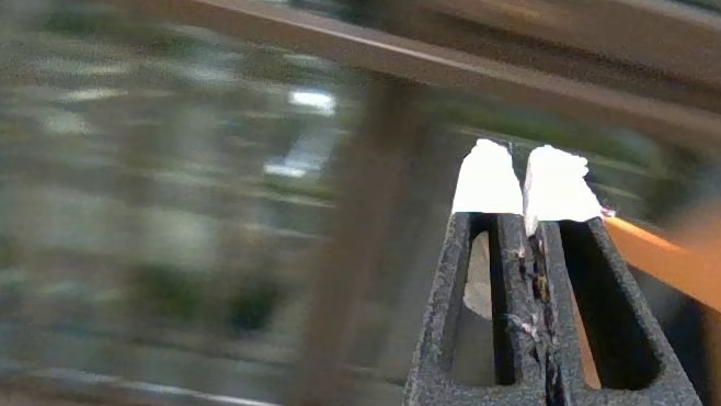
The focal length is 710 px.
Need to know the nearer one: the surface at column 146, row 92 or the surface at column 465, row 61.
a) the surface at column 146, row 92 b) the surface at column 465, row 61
b

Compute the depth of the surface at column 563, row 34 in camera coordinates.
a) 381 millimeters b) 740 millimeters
b

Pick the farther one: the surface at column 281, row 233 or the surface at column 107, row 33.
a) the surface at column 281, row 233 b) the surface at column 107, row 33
a

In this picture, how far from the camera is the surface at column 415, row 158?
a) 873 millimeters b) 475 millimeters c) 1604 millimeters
a

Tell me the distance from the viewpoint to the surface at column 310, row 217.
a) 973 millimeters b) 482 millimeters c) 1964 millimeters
a

